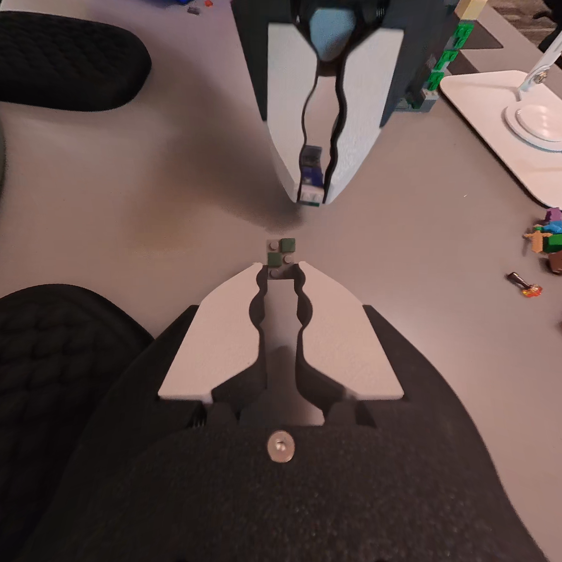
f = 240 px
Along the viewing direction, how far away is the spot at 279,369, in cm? about 15.9 cm
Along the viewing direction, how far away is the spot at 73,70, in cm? about 22.7 cm
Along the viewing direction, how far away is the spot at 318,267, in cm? about 19.2 cm
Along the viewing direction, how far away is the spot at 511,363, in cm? about 17.5 cm
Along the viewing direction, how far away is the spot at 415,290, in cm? about 19.2 cm
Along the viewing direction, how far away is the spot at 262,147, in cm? about 23.9 cm
